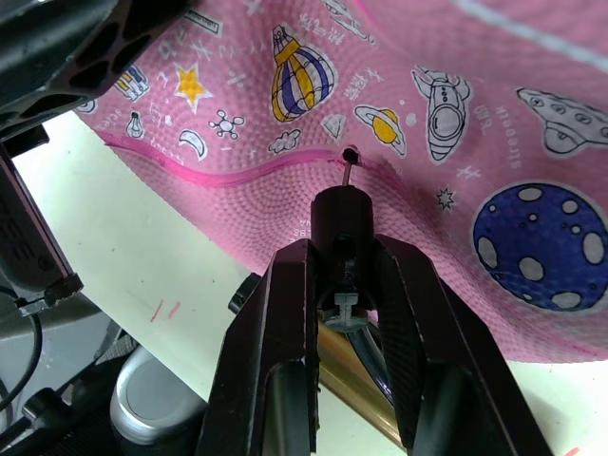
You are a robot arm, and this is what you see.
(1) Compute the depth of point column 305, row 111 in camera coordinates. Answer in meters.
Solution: 0.107 m
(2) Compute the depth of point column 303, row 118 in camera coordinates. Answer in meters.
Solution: 0.109 m
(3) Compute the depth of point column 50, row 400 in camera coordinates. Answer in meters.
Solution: 0.506 m
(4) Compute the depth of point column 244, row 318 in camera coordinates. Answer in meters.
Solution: 0.069 m
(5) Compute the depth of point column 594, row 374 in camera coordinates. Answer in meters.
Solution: 0.163 m
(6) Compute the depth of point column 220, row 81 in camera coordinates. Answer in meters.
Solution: 0.087 m
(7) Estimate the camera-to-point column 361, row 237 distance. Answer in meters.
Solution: 0.093 m
